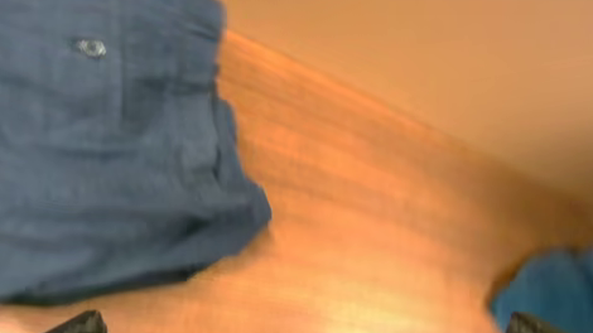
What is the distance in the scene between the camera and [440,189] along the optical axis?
71.1 centimetres

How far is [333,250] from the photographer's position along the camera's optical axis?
1.783ft

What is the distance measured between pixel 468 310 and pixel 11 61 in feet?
2.119

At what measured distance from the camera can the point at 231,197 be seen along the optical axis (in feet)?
1.278

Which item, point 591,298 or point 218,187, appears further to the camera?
point 591,298

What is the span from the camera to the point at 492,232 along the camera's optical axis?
2.418ft

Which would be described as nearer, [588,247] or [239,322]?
[239,322]

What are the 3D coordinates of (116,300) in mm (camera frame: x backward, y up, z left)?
(-393, -130, 173)

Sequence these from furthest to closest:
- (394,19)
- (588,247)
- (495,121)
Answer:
1. (588,247)
2. (495,121)
3. (394,19)

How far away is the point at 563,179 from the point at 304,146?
65.5 centimetres

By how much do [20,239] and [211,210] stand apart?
14.2 centimetres

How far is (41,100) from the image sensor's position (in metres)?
0.300

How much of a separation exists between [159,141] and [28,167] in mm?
99

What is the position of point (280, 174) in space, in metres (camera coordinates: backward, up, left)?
(-0.554, -0.012, 0.021)

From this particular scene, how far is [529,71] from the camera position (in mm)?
630

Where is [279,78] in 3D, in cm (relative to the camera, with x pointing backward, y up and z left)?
(-62.8, 13.2, 2.5)

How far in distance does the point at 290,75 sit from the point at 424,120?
0.277m

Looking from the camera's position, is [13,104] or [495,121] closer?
[13,104]

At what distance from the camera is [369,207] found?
60.9 cm

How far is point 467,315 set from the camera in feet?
2.016

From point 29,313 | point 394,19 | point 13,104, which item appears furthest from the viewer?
point 394,19

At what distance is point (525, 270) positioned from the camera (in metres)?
0.711

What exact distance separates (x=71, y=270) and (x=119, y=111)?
0.127 metres
